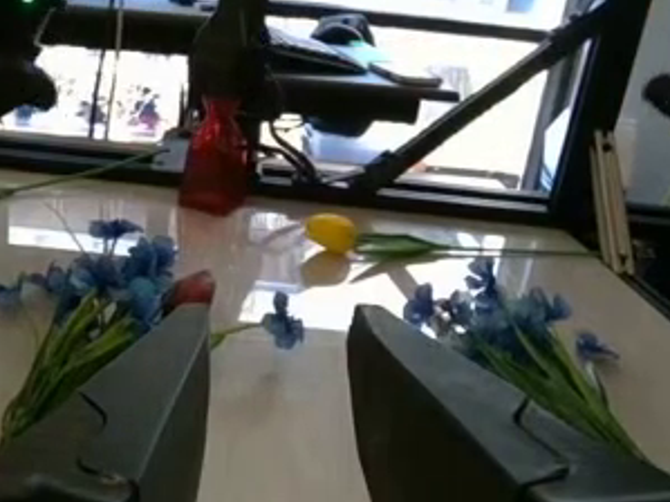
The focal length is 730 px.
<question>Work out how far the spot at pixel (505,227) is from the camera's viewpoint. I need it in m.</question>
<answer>roughly 0.792m</answer>
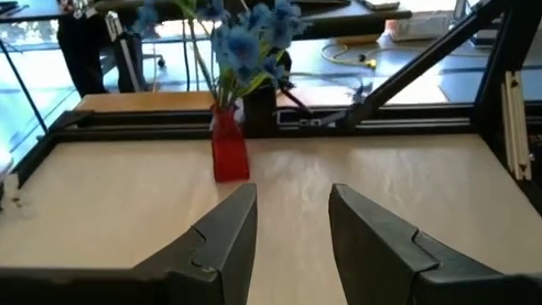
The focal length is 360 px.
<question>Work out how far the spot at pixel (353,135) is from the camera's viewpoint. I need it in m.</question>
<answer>roughly 0.590m</answer>
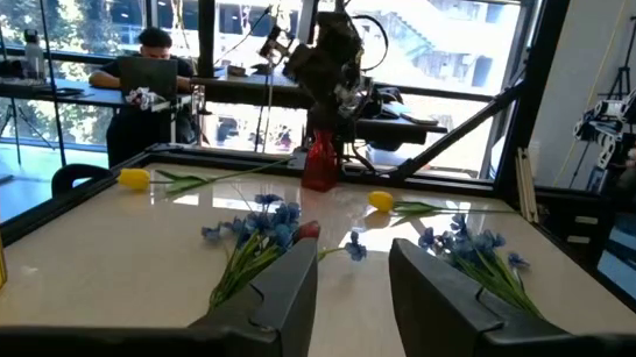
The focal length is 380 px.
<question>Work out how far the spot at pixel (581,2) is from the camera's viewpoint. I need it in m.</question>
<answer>roughly 2.919m</answer>
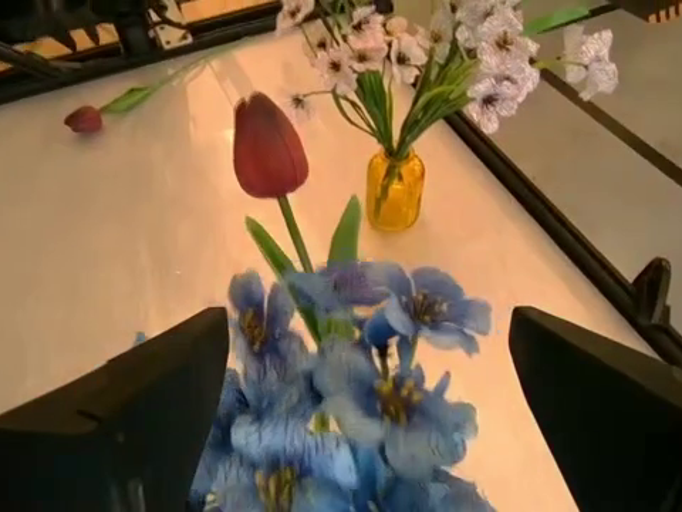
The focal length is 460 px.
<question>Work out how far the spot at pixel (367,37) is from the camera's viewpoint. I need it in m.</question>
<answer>roughly 0.304m</answer>
